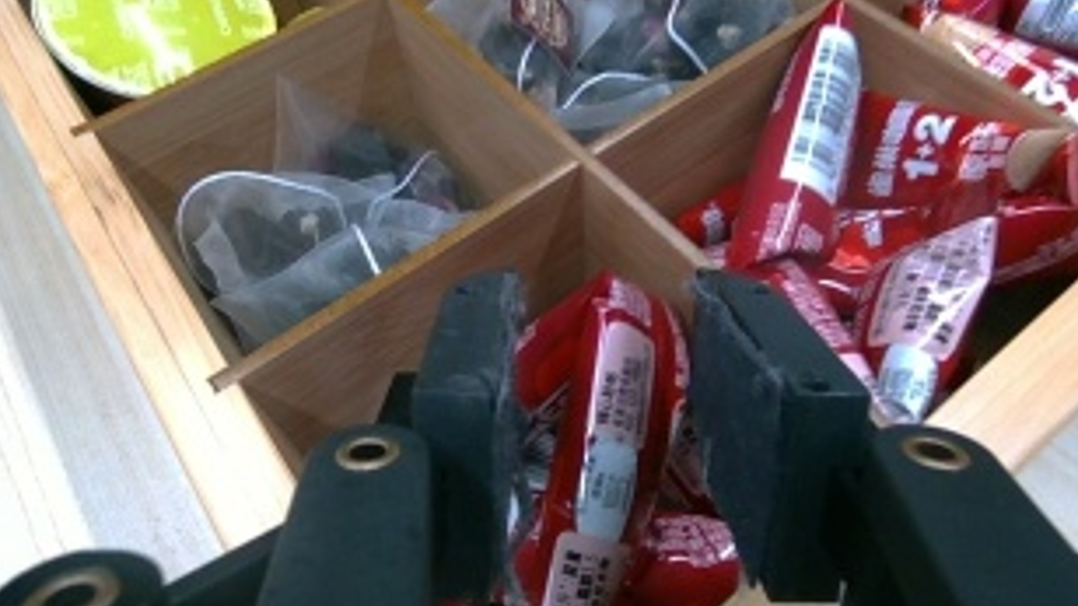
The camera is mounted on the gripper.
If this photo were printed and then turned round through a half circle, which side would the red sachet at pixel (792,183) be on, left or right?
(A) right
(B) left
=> B
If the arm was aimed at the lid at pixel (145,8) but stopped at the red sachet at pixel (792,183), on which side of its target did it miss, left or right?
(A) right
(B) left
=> A
